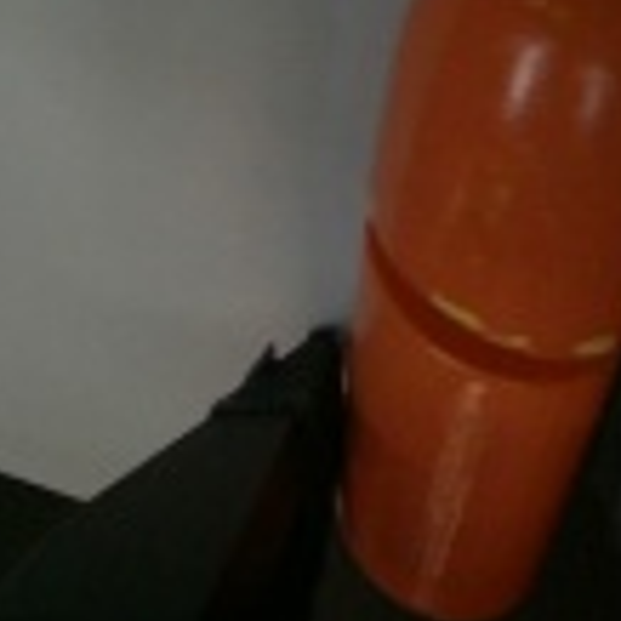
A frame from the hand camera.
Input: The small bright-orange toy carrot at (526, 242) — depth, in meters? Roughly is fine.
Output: 0.10 meters or so.
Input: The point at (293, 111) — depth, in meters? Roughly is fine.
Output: 0.13 meters or so.
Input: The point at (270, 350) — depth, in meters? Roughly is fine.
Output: 0.14 meters or so.
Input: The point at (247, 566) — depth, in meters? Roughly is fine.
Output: 0.09 meters or so.
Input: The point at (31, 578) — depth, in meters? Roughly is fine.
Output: 0.08 meters or so.
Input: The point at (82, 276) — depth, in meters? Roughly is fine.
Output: 0.15 meters or so.
